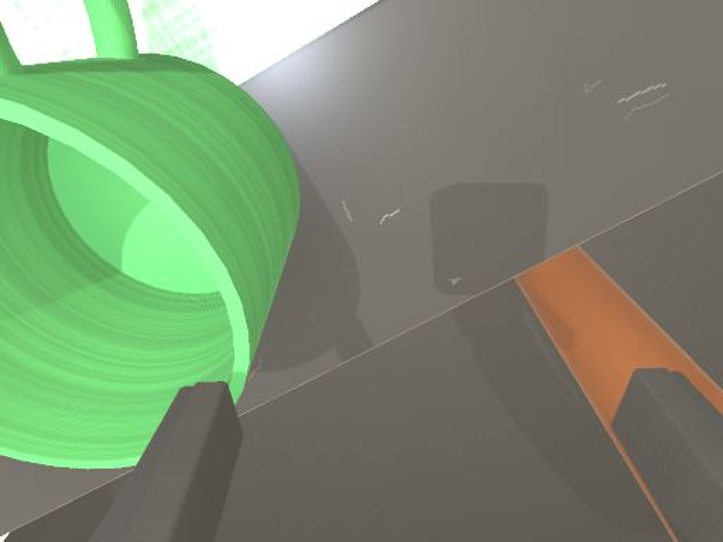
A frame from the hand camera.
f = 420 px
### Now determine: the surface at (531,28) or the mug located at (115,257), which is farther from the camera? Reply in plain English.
That's the mug located at (115,257).

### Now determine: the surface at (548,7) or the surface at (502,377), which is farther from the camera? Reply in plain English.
That's the surface at (502,377).

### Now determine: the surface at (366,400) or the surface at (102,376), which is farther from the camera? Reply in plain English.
That's the surface at (366,400).

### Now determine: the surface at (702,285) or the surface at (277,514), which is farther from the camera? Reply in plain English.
That's the surface at (277,514).

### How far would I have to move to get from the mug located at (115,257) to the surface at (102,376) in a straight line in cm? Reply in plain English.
Around 5.3 centimetres.

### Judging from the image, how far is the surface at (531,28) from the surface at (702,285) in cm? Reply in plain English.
Roughly 109.0 centimetres.

